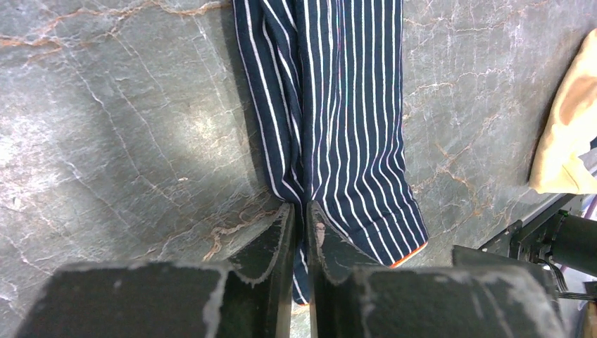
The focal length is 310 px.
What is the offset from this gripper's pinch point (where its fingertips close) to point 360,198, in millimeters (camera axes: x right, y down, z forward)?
(33, -3, 18)

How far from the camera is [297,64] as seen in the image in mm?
128

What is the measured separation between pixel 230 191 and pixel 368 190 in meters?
0.08

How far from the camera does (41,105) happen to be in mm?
92

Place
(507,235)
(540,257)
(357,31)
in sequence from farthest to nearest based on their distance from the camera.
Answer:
(540,257)
(507,235)
(357,31)

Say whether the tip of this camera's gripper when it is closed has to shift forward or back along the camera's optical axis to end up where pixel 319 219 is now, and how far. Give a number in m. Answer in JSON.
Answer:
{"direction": "back", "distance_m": 0.034}

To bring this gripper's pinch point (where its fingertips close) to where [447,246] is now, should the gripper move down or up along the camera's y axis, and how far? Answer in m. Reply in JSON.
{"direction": "down", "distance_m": 0.045}

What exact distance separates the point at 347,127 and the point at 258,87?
5.4 centimetres

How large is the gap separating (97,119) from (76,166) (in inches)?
0.68

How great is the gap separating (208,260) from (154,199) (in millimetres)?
37

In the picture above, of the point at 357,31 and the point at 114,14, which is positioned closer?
the point at 114,14

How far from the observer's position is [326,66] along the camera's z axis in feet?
0.44

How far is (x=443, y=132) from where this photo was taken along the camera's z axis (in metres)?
0.21

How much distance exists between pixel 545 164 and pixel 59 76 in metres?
0.39

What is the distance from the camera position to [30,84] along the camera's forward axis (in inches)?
3.55

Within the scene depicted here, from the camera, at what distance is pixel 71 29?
0.09 meters

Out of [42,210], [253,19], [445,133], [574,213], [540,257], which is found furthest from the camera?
[574,213]

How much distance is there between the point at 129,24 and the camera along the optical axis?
10.1 centimetres

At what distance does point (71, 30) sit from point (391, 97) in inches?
5.66

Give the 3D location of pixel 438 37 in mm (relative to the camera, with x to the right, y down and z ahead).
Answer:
(86, -84, 191)

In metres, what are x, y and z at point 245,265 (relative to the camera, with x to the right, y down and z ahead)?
(-0.014, 0.024, 0.075)

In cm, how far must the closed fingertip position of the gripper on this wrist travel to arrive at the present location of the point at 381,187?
5.5

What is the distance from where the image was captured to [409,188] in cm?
19.4

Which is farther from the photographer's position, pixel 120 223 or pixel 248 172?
pixel 248 172

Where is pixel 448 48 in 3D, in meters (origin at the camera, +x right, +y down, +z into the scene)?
(0.096, -0.080, 0.199)

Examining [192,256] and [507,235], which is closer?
[192,256]

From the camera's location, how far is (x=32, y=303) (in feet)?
0.33
